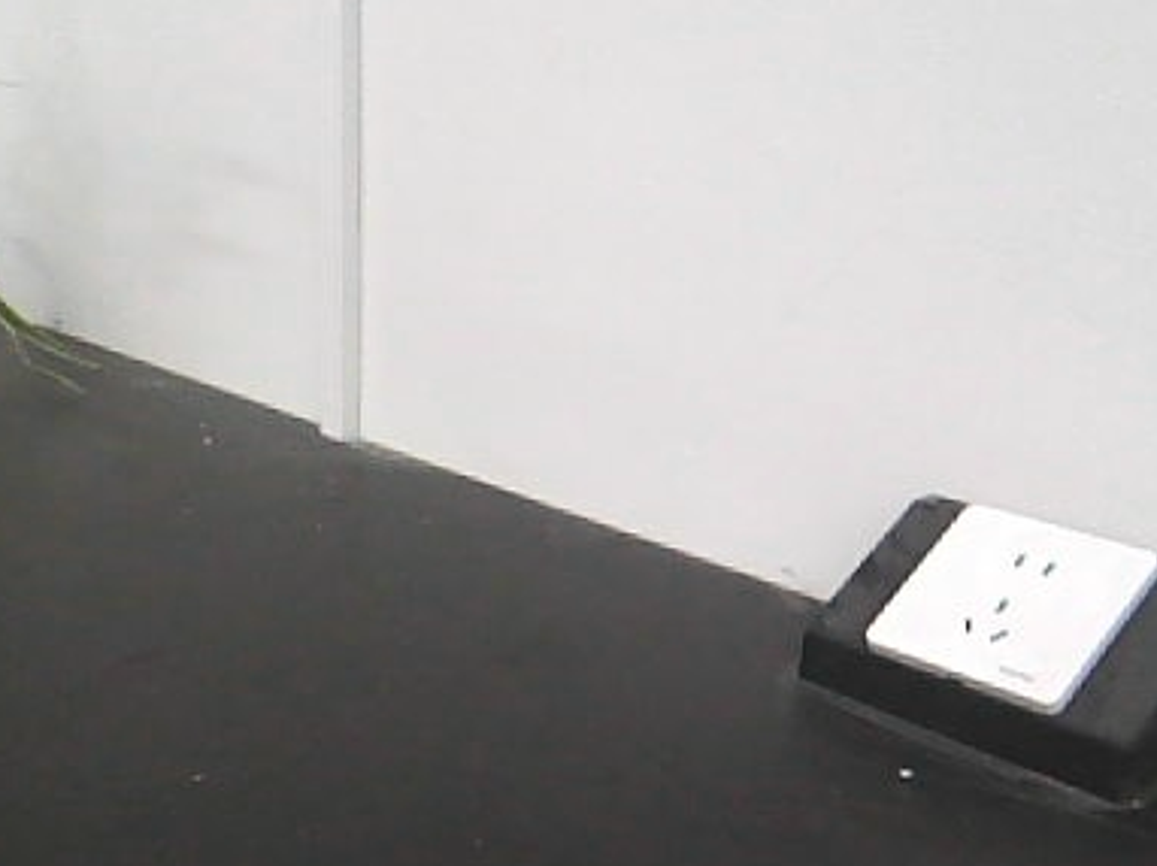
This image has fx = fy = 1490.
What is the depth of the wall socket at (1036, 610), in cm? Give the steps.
Real size ≈ 8.6 cm
Endpoints: (915, 567), (1111, 638)
Size in the image = √((1111 − 915)² + (638 − 567)²) = 208 px
Distance from the camera = focal length × real size / size in the image = 1490 × 8.6 / 208 = 61.6 cm
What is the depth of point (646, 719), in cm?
62.2
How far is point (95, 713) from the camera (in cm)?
61.9
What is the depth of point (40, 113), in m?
1.211
